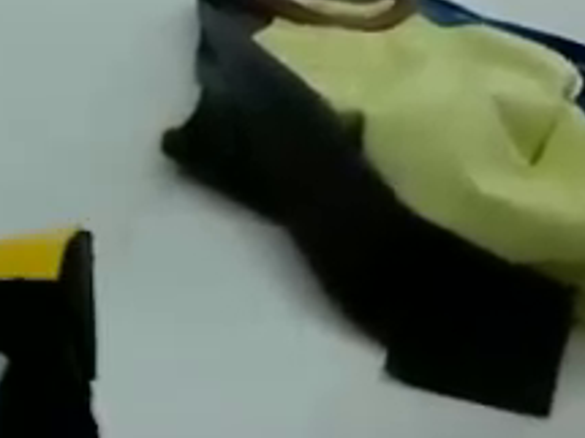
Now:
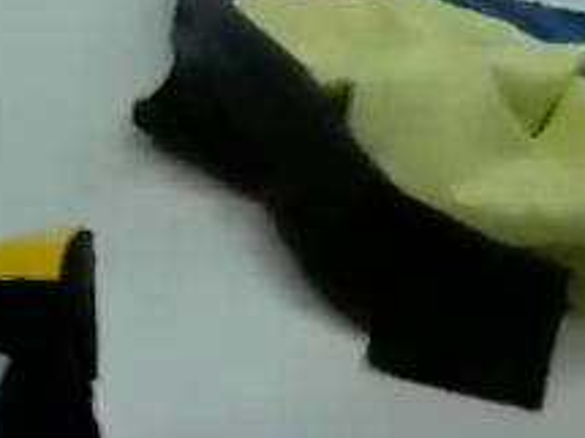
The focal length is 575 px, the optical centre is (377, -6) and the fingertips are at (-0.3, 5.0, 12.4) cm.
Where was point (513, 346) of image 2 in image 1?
[522, 359]
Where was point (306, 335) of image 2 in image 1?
[325, 352]
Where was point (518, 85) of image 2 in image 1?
[518, 113]
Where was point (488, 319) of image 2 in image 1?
[498, 334]
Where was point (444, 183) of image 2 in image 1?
[453, 205]
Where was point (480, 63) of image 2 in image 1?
[483, 93]
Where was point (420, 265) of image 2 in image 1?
[433, 283]
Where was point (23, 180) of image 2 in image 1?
[36, 196]
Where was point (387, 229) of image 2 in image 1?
[403, 250]
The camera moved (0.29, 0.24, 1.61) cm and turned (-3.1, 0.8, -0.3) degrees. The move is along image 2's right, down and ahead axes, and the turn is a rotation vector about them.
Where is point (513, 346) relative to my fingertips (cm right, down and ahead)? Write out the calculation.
In image 1: (522, 359)
Lens distortion: too large to triangulate
Depth: about 19.7 cm
Right of the camera: about 5.5 cm
Down from the camera: about 14.3 cm
From the fingertips = (right, down, depth) - fingertips = (5.5, 14.3, 19.7) - (-0.3, 5.0, 12.4) = (5.8, 9.3, 7.3) cm
Is that point where the fingertips would close? no
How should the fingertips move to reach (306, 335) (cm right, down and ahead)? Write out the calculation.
In image 1: (325, 352)
Lens distortion: too large to triangulate
Depth: about 18.5 cm
Right of the camera: about -2.7 cm
Down from the camera: about 12.7 cm
From the fingertips = (right, down, depth) - fingertips = (-2.7, 12.7, 18.5) - (-0.3, 5.0, 12.4) = (-2.4, 7.7, 6.1) cm
Is that point where the fingertips would close? no
